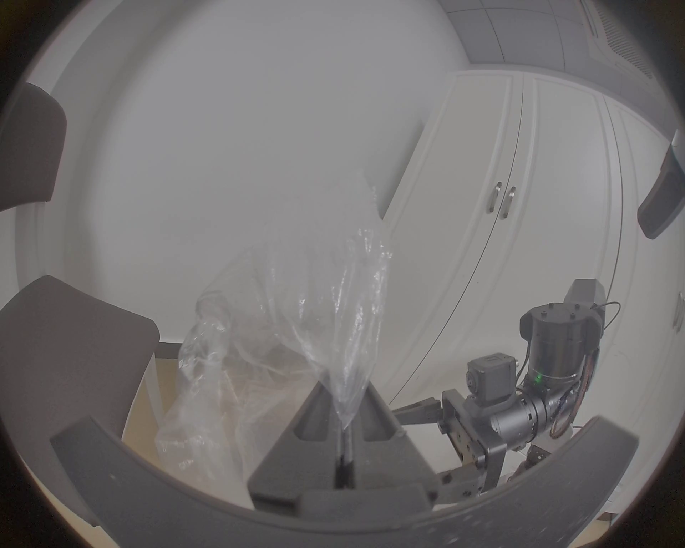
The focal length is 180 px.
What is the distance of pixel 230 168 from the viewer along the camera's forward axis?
1.605 feet

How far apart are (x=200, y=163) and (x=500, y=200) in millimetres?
919

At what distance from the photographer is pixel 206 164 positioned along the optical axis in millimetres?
436

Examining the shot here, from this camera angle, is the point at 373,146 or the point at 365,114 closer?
the point at 365,114

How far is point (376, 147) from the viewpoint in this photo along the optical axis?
30.67 inches

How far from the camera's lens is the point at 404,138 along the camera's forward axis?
2.776 ft

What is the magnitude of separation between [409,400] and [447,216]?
2.056 ft

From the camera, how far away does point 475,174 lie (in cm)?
49.0

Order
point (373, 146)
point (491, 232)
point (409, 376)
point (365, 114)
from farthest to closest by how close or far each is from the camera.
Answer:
point (373, 146), point (365, 114), point (409, 376), point (491, 232)

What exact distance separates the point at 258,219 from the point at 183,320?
19.64 inches

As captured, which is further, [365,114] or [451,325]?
[365,114]

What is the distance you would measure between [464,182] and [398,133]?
535 millimetres

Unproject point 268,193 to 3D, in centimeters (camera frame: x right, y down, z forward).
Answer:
(-26.5, -29.0, 60.7)

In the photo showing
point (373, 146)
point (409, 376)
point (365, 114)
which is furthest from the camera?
point (373, 146)

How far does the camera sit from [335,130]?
2.067 ft

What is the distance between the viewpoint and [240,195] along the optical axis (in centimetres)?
55.0

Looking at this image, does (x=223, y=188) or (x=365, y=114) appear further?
(x=365, y=114)

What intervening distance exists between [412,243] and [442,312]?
10.13 inches

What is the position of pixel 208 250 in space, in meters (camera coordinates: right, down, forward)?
(-0.464, -0.083, 0.558)

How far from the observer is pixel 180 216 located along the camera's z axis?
1.485 ft

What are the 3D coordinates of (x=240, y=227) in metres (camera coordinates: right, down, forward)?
(-0.362, -0.169, 0.596)

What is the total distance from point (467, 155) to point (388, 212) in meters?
0.373

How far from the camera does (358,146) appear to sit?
2.357 feet
